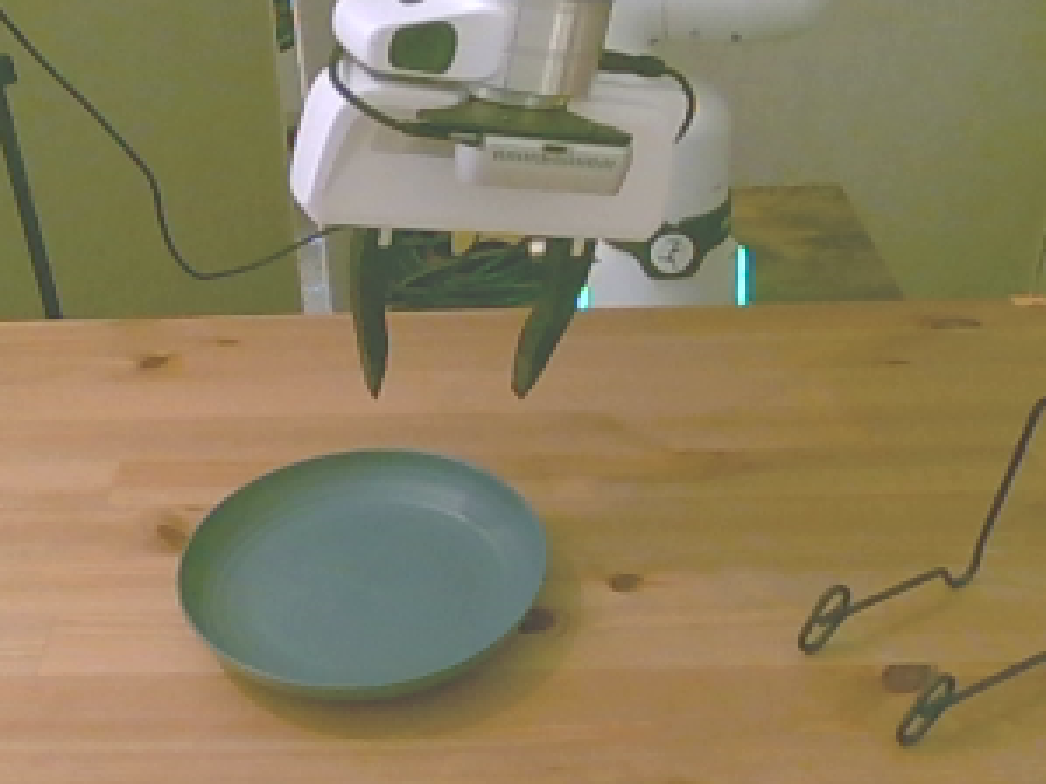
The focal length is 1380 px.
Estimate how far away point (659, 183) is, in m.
0.72
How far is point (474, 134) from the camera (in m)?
0.68
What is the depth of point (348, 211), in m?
0.67
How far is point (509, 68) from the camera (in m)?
0.64
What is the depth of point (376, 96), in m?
0.64
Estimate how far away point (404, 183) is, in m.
0.67
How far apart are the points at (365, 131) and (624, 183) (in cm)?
14.4
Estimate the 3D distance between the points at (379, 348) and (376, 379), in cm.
1.8
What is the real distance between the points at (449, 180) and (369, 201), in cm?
4.2
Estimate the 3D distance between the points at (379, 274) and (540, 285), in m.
0.09
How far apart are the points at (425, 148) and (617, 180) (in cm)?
10.8
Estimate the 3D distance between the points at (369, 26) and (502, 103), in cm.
7.5
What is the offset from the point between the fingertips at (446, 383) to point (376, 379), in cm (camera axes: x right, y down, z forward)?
-3.7, -0.1, -2.9
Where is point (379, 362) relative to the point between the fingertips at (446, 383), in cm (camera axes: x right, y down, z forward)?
-3.5, -1.0, -3.3
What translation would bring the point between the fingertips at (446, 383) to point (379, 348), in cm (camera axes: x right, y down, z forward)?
-3.4, -1.8, -3.7
